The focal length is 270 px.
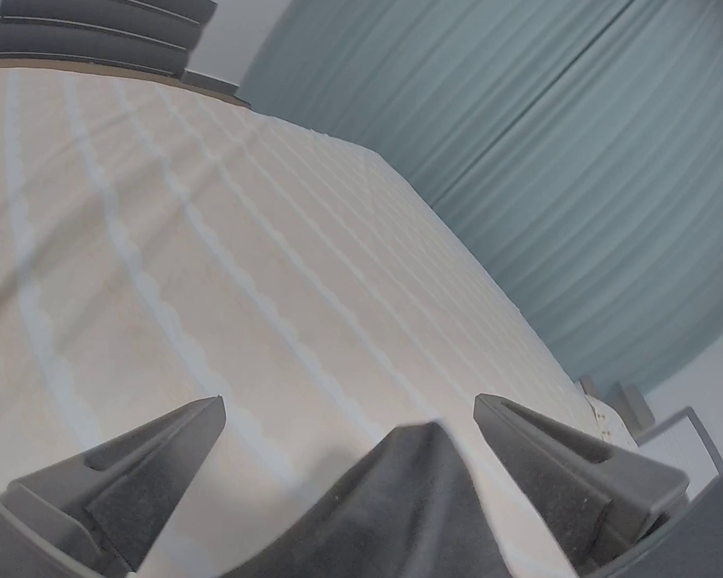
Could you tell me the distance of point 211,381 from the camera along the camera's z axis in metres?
0.153

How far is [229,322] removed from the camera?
18.7 centimetres

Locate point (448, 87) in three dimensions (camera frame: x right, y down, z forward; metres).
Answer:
(0.448, -0.992, 1.114)

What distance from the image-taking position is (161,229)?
187 millimetres

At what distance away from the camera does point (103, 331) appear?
0.392ft

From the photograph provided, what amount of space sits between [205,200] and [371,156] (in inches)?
33.69

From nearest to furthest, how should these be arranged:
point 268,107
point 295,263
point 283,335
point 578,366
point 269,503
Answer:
point 269,503 < point 283,335 < point 295,263 < point 578,366 < point 268,107

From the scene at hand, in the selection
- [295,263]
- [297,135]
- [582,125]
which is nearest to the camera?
[295,263]

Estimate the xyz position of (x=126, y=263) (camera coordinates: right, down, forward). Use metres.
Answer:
(-0.163, -0.015, 0.151)

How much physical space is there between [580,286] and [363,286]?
4.474 feet

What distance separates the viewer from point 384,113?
128.6 cm

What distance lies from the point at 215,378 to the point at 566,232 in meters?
1.475

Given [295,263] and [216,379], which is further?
[295,263]

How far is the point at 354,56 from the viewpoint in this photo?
123.4cm

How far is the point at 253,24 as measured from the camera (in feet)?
3.973

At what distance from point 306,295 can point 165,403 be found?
159 millimetres

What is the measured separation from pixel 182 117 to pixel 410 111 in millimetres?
1260

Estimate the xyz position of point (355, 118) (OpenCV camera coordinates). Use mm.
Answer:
(-28, -958, 1358)

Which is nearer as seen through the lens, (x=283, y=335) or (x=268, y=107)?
(x=283, y=335)

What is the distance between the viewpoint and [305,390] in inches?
7.74

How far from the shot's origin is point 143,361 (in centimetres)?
12.9

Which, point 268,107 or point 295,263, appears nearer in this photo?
point 295,263

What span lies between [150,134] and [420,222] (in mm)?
680
